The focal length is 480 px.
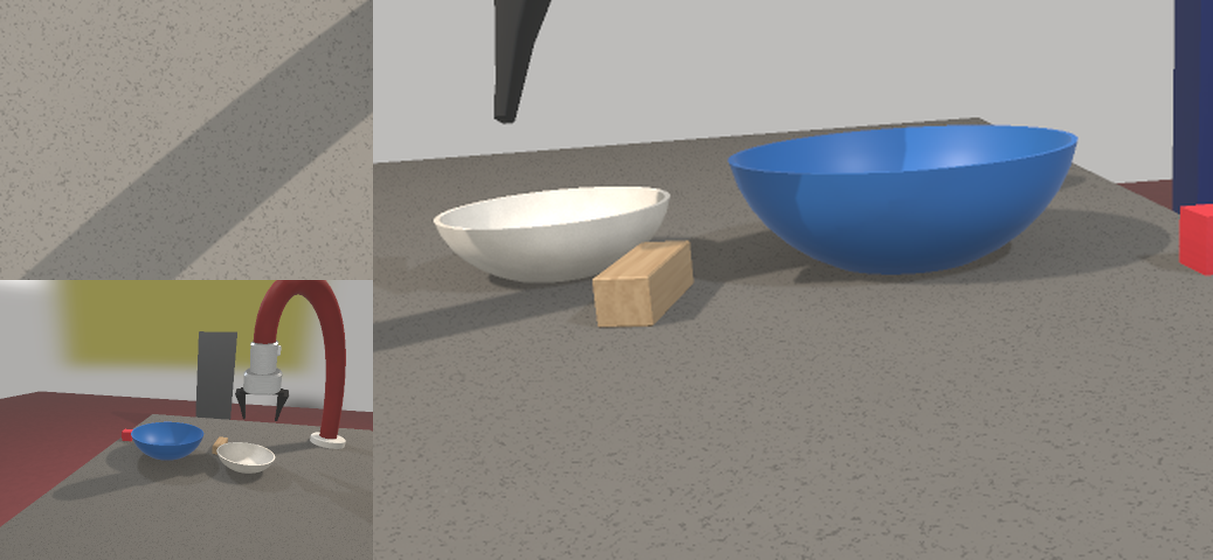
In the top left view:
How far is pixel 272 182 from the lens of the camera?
0.844 ft

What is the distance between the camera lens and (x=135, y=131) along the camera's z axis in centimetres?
24.5

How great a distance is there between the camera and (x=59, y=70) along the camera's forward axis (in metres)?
0.238

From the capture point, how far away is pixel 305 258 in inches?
10.20

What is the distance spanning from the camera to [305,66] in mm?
263
